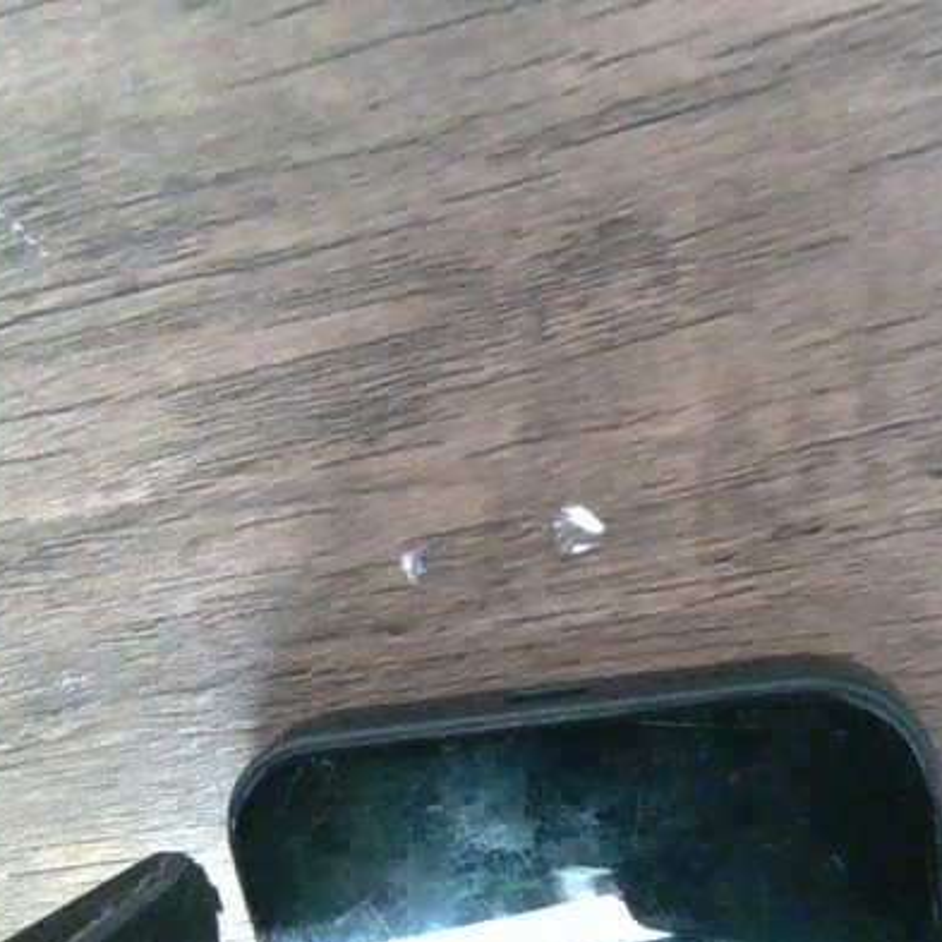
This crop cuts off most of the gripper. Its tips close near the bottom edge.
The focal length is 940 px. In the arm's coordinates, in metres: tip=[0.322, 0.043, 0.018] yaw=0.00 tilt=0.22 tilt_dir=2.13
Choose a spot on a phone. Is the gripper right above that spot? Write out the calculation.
Phone: at (614, 912)
Where the gripper would land: (590, 912)
Error right in the image ≈ 0.003 m
Error up in the image ≈ 0.002 m
Image right, in the arm's axes = (cos(yaw), sin(yaw)) = (cos(0.00), sin(0.00)) = (1.000, 0.000)
Image up, in the arm's axes = (-sin(yaw), cos(yaw)) = (0.000, 1.000)
Move = error right × image right + error up × image up = 0.003 × (1.000, 0.000) + 0.002 × (0.000, 1.000) = (0.003, 0.002) m
Goal = tip + move = (0.322, 0.043) + (0.003, 0.002) = (0.325, 0.045) m
Length of the move = √(0.003² + 0.002²) = 0.004 m
Lined up (within 0.02 m)? 0.004 < 0.02, so yes
